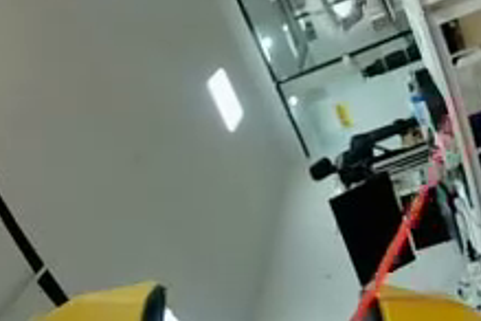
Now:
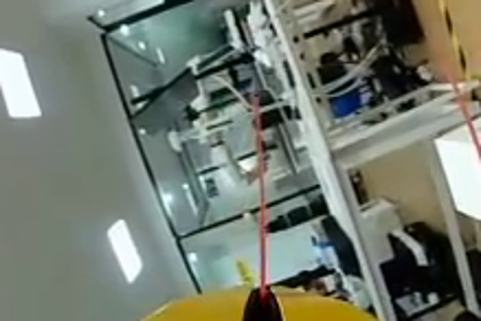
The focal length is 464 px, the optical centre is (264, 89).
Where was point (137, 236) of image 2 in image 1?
[237, 84]
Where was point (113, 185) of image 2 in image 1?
[210, 36]
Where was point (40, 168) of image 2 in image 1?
[136, 28]
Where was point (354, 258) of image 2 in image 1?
[446, 116]
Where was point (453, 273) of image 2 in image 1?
out of view
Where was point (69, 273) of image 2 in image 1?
[170, 128]
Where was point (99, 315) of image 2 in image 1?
[201, 167]
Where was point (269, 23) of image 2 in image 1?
out of view
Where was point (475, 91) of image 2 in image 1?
out of view
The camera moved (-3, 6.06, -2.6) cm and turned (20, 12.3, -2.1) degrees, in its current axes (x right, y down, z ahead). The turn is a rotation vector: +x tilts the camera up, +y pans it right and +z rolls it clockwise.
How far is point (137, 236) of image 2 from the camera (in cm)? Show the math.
Same point in image 1: (237, 84)
Lens distortion: too large to triangulate
Depth by eye ≈ 515.4 cm
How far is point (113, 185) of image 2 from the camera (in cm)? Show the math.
Same point in image 1: (210, 36)
Lens distortion: too large to triangulate
Depth by eye ≈ 502.6 cm
